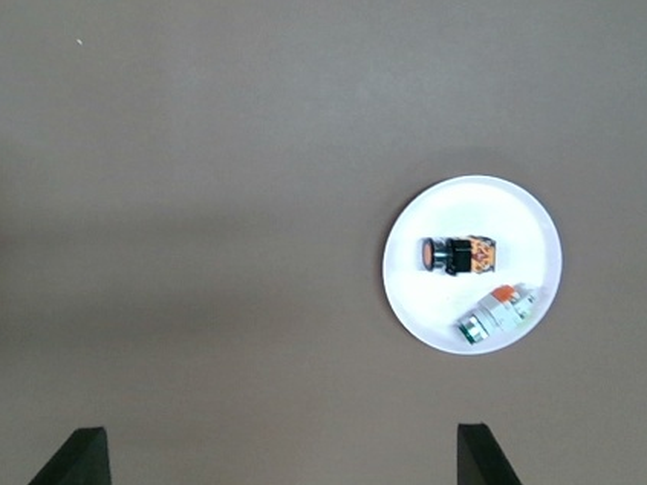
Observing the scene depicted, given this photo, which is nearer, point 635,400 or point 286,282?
point 286,282

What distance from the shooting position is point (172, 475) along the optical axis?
0.637 meters

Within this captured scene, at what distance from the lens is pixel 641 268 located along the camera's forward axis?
635 millimetres

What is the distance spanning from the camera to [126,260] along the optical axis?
595 mm

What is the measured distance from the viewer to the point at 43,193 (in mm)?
578

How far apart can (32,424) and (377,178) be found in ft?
1.437

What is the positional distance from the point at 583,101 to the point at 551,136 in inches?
1.90

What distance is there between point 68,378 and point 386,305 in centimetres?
33.7

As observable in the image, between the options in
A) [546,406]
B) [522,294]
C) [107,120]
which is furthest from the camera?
[546,406]

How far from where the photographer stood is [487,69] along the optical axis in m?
0.588

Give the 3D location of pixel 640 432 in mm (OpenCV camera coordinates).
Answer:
(355, 213, 667)

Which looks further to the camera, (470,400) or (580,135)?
(470,400)

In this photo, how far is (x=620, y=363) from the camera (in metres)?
0.652

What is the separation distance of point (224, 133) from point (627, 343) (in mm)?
488

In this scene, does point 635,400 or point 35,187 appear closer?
point 35,187

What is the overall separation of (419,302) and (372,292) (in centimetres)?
5.0

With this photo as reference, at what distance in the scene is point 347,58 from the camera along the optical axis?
0.577 metres

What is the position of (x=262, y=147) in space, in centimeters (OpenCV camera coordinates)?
(-6.1, -9.4, 58.6)

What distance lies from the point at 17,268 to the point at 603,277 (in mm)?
607

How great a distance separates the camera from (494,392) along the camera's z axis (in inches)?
25.48

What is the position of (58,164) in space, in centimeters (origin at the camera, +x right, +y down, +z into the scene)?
(-25.9, -7.6, 57.4)

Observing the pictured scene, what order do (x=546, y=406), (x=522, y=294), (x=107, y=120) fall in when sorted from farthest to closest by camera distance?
(x=546, y=406) > (x=522, y=294) > (x=107, y=120)

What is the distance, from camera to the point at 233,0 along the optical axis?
560 millimetres
